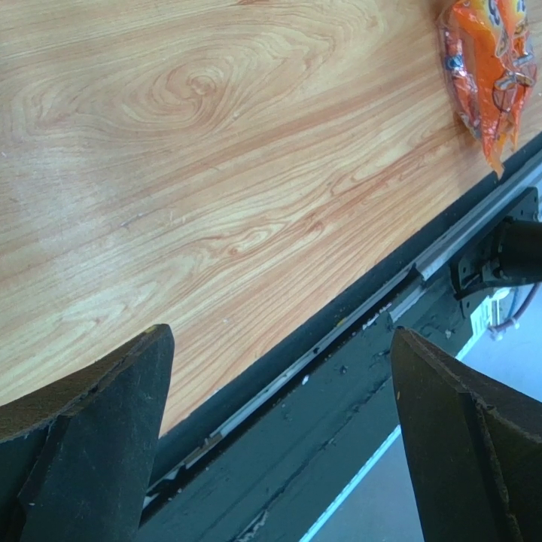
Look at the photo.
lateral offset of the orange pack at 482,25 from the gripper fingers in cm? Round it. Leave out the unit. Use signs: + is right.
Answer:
+15
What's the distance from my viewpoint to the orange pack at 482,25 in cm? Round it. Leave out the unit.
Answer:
36
